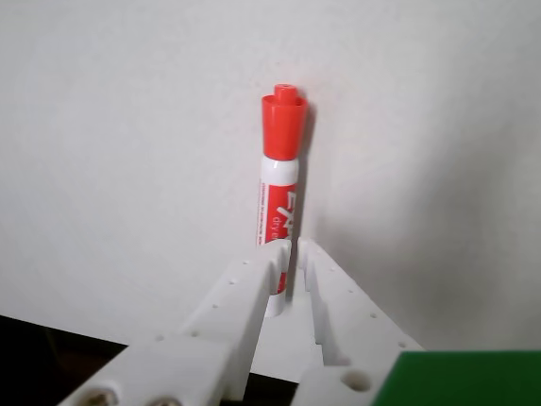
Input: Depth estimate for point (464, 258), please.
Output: 15.3 cm.
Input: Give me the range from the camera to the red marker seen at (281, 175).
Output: It's about 13.4 cm away.
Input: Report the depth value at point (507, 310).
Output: Somewhere near 16.0 cm.
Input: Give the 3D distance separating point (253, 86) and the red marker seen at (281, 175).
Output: Around 4.1 cm, point to point.
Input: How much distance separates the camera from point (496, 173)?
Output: It's 13.3 cm away.
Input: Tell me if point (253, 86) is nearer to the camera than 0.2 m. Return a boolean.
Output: true
